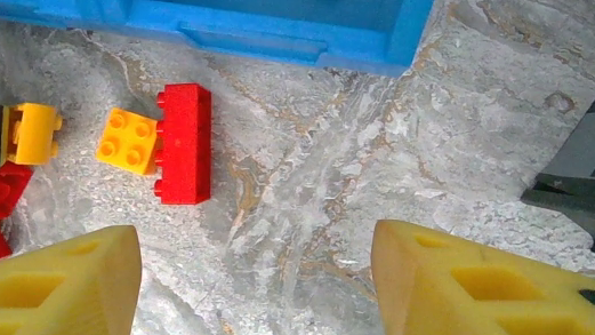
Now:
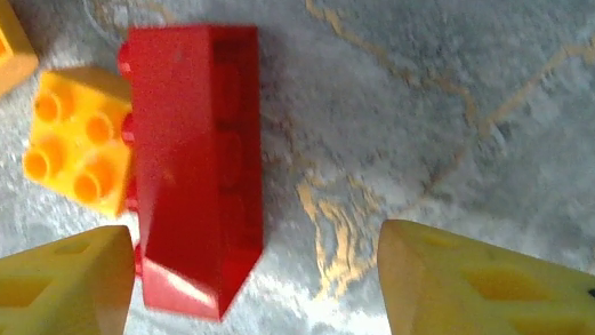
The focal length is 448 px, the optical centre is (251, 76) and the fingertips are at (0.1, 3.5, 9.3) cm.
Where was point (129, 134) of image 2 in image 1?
[160, 130]
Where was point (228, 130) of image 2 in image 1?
[200, 130]
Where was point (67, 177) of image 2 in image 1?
[122, 154]
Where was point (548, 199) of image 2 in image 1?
[328, 161]
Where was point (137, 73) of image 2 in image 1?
[168, 103]
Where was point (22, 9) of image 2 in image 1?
[91, 82]
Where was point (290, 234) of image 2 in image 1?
[223, 188]
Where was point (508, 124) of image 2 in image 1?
[312, 130]
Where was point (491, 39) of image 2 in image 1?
[304, 97]
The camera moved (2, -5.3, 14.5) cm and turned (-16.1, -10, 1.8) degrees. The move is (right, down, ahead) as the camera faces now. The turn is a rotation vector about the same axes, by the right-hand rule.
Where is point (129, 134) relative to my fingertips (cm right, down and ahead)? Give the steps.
In image 1: (160, 130)
Lens distortion: small
With the camera's turn undone = (160, 130) rotated by (16.1, 10, -1.8) degrees = (239, 5)
Parallax in y = 5 - 134 = -129 px
Pixels from centre = 5 - 76 = -71 px
Depth = (focal length · move down - pixels from centre · move ahead) / parallax = (448 · (-5.3) - (-71) · 14.5) / (-129) = (-2374.4 - (-1029.5)) / (-129) = -1344.9 / (-129) = 10.4 cm
Right of the camera = (x - centre x) · depth / focal length = (129 - 251) · 10.4 / 448 = -2.8 cm
Down from the camera = (y - centre y) · depth / focal length = (134 - 76) · 10.4 / 448 = 1.3 cm
From the fingertips = (right, down, depth) - fingertips = (-2.8, 1.3, 10.4) - (0.1, 3.5, 9.3) = (-2.9, -2.2, 1.1) cm
Would the fingertips close on that exact spot? no
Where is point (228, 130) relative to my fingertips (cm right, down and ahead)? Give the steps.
In image 1: (200, 130)
Lens distortion: small
With the camera's turn undone = (200, 130) rotated by (16.1, 10, -1.8) degrees = (279, 3)
Parallax in y = 3 - 130 = -127 px
Pixels from centre = 3 - 76 = -73 px
Depth = (focal length · move down - pixels from centre · move ahead) / parallax = (448 · (-5.3) - (-73) · 14.5) / (-127) = (-2374.4 - (-1058.5)) / (-127) = -1315.9 / (-127) = 10.4 cm
Right of the camera = (x - centre x) · depth / focal length = (228 - 251) · 10.4 / 448 = -0.5 cm
Down from the camera = (y - centre y) · depth / focal length = (130 - 76) · 10.4 / 448 = 1.3 cm
From the fingertips = (right, down, depth) - fingertips = (-0.5, 1.3, 10.4) - (0.1, 3.5, 9.3) = (-0.6, -2.2, 1.1) cm
Would the fingertips close on that exact spot? no
